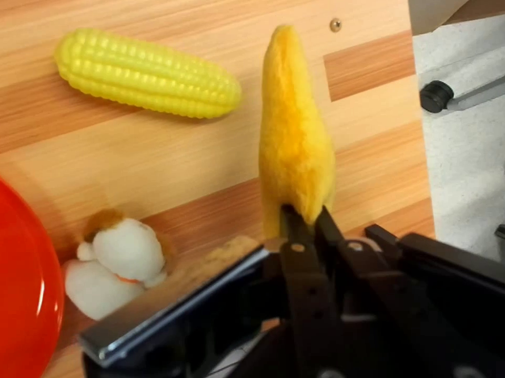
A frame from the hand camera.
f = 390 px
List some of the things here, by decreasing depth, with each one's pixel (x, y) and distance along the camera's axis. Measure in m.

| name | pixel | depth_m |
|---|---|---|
| white stuffed dog | [120, 257] | 0.194 |
| yellow corn cob | [96, 63] | 0.175 |

